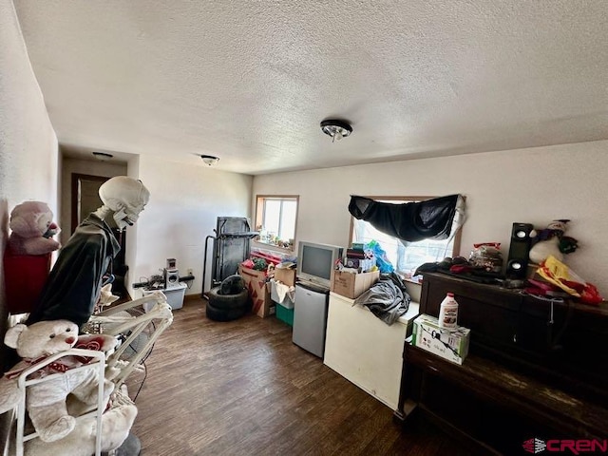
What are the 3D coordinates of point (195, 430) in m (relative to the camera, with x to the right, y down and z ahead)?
(-0.81, 1.52, 1.82)

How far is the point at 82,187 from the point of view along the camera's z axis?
4.67 meters

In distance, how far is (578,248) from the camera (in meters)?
1.79

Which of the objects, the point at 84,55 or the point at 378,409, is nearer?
the point at 84,55

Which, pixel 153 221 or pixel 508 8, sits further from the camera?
pixel 153 221

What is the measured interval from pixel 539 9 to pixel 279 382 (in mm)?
2910

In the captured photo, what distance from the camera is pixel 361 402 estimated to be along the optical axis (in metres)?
2.24

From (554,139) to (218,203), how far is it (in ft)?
14.3

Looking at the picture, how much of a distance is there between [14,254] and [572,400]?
9.61ft

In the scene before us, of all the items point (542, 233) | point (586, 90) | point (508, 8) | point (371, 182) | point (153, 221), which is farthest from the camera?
point (153, 221)

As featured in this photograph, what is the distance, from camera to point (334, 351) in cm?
266

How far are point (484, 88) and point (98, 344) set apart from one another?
2068 millimetres

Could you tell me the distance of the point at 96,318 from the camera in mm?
1289

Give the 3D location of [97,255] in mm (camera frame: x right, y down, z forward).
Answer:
(-880, 115, 1034)

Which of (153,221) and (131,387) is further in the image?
(153,221)

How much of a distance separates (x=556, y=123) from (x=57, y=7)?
250 centimetres

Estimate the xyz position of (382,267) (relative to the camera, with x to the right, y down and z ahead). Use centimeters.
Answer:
(93, 47, 289)

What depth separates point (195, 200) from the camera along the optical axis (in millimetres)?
4199

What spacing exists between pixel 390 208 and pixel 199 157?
8.65 feet

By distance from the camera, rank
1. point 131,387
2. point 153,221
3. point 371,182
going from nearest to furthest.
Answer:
point 131,387 → point 371,182 → point 153,221

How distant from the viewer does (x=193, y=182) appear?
13.6ft

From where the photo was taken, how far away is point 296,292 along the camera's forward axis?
10.1ft

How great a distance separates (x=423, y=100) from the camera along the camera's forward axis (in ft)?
4.36
